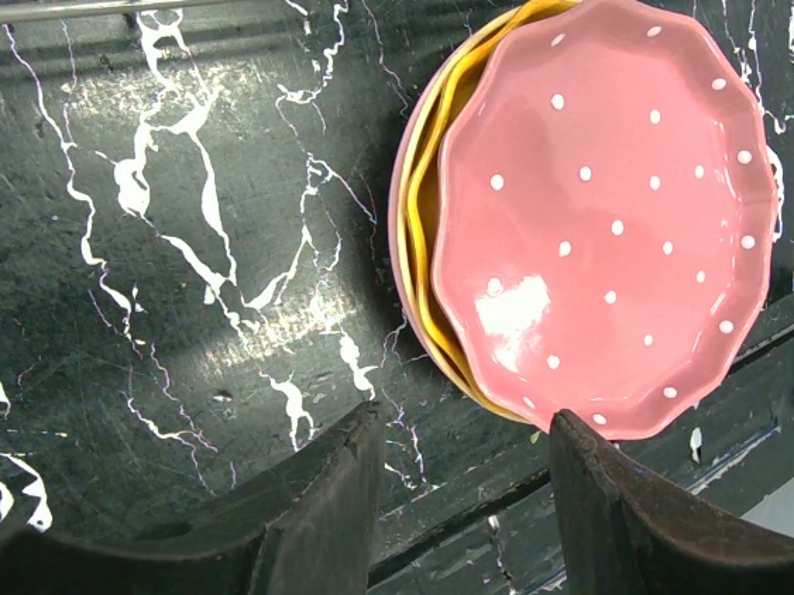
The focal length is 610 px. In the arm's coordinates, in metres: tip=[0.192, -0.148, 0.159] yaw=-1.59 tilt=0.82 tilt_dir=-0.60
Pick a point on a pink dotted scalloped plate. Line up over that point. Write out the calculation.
Pink dotted scalloped plate: pixel (602, 254)
Spot straight below the gripper: (301, 323)
Offset right in the image ≈ 0.128 m
Offset up in the image ≈ 0.029 m
Image right, in the arm's axes = (cos(yaw), sin(yaw)) = (cos(-1.59), sin(-1.59)) = (-0.019, -1.000)
Image up, in the arm's axes = (-sin(yaw), cos(yaw)) = (1.000, -0.019)
Move = offset right × image right + offset up × image up = 0.128 × (-0.019, -1.000) + 0.029 × (1.000, -0.019) = (0.027, -0.129) m
Goal = tip + move = (0.192, -0.148) + (0.027, -0.129) = (0.219, -0.277) m
Distance to move = √(0.027² + (-0.129)²) = 0.132 m
Lined up to begin with (within 0.02 m)? 0.132 ≥ 0.02, so no
